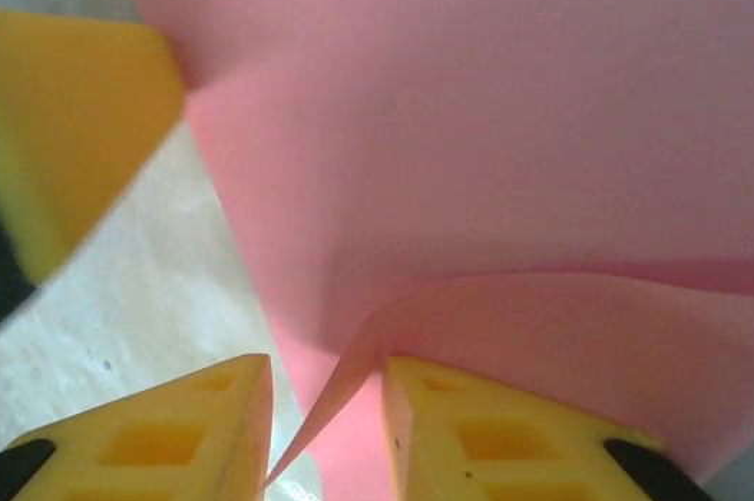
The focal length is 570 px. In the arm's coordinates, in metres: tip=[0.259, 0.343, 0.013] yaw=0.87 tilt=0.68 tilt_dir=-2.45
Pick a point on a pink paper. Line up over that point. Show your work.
Pink paper: at (482, 46)
Spot straight below the gripper: (332, 380)
Gap right in the image ≈ 0.020 m
Gap up in the image ≈ 0.055 m
Image right, in the arm's axes = (cos(yaw), sin(yaw)) = (cos(0.87), sin(0.87)) = (0.645, 0.764)
Image up, in the arm's axes = (-sin(yaw), cos(yaw)) = (-0.764, 0.645)
Move = gap right × image right + gap up × image up = 0.020 × (0.645, 0.764) + 0.055 × (-0.764, 0.645) = (-0.029, 0.051) m
Target = tip + move = (0.259, 0.343) + (-0.029, 0.051) = (0.230, 0.394) m
Length of the move = √((-0.029)² + 0.051²) = 0.059 m
Lined up already (within 0.02 m)? 0.059 ≥ 0.02, so no
